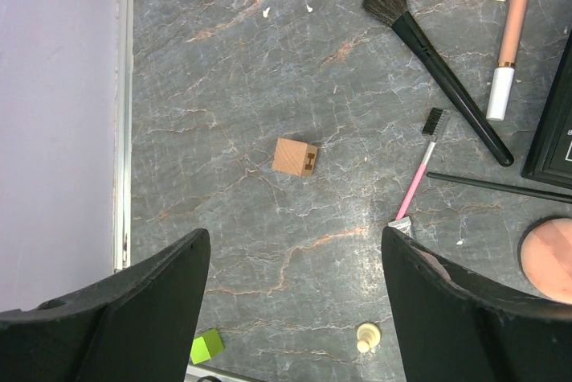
Q1. How far forward is the black makeup brush at pixel 400,21, measured from the fingertips along where the gripper points, in centimeters?
A1. 21.9 cm.

Q2. Distance from the end of the fingers to the brown cube at pixel 294,152, please. [centimeters]
A2. 17.2 cm.

Q3. Is the black makeup brush at pixel 400,21 left or right of the gripper, and by how much, in centimeters?
A3. 9.0 cm right.

